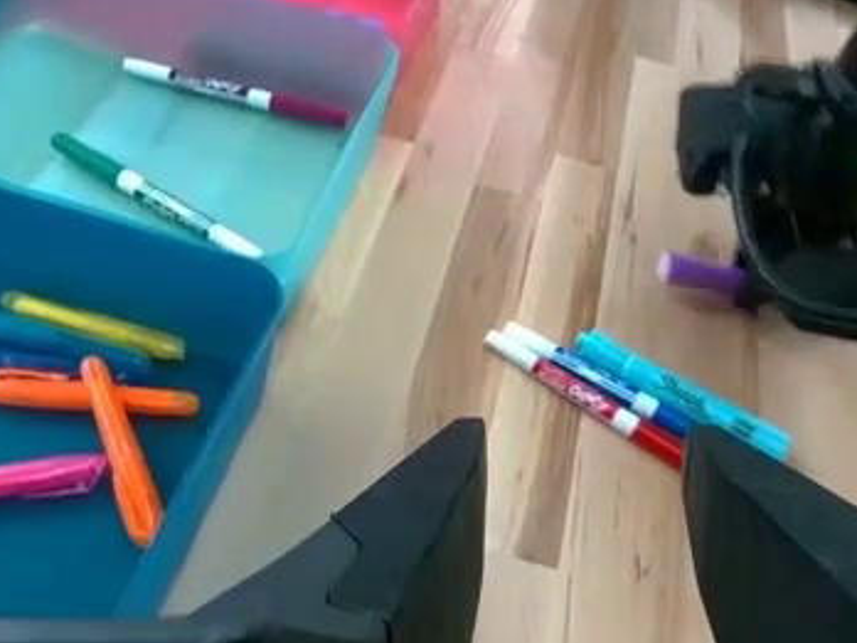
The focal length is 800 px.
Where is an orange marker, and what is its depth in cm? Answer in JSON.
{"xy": [131, 474], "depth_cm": 32.8}
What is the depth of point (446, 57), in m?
0.568
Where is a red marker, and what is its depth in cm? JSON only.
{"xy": [575, 390], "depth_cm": 41.1}
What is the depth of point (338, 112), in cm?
48.9
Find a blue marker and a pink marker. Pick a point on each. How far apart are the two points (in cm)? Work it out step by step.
Blue marker: at (678, 392), depth ≈ 41.6 cm
Pink marker: at (60, 476), depth ≈ 32.1 cm
Offset across the image ≈ 26.9 cm
Depth offset = 41.6 − 32.1 = 9.5 cm
Straight-line distance = √(offset across the image² + depth offset²) = √(26.9² + 9.5²) = 28.5 cm
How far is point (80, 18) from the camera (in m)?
0.481
